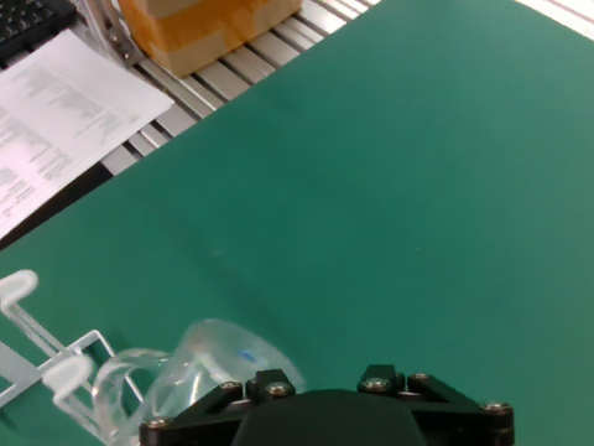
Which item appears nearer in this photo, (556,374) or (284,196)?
(556,374)

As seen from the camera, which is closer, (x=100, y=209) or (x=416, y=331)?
(x=416, y=331)

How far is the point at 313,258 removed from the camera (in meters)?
0.534

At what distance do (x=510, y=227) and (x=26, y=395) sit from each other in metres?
0.461

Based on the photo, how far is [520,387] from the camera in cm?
44.6

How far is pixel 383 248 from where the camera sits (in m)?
0.532

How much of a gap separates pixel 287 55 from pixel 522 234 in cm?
36.3

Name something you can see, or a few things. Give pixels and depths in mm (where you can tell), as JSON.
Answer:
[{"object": "white wire cup rack", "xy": [25, 378]}, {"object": "orange box", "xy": [197, 25], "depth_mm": 658}]

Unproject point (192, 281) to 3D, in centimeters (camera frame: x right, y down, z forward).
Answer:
(-9.9, 5.6, 53.5)

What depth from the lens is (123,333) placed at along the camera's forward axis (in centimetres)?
51.4

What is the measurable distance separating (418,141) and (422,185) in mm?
58

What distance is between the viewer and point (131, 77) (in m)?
0.705

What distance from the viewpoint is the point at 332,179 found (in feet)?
1.918

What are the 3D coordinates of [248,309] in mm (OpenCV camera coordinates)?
(-45, 79, 513)

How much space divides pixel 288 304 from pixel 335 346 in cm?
5.9

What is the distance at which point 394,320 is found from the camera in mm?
491

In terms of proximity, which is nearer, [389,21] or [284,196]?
[284,196]

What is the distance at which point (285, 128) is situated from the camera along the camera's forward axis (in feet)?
2.069
